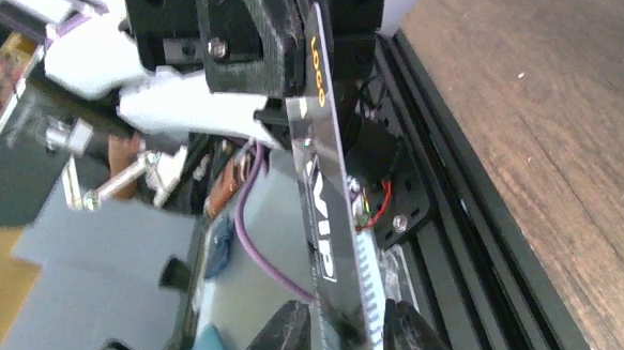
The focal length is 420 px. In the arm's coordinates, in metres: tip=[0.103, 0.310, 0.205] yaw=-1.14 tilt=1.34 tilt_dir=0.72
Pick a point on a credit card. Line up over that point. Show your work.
Credit card: pixel (324, 192)
Going straight down, the gripper lands at: (351, 327)
Gap right in the picture: about 0.010 m, ignoring height (the point only appears left of the landing spot because of the viewpoint)
Gap up in the picture: about 0.025 m
Picture right, in the arm's axes = (cos(yaw), sin(yaw)) = (cos(-1.14), sin(-1.14)) = (0.418, -0.909)
Picture up, in the arm's axes = (-sin(yaw), cos(yaw)) = (0.909, 0.418)
Move = gap right * picture right + gap up * picture up = 0.010 * (0.418, -0.909) + 0.025 * (0.909, 0.418) = (0.027, 0.001) m
New position = tip + move = (0.103, 0.310) + (0.027, 0.001) = (0.130, 0.311) m
Distance to move = sqrt(0.027^2 + 0.001^2) = 0.027 m
Lined up before the move (within 0.02 m)? 0.027 >= 0.02, so no
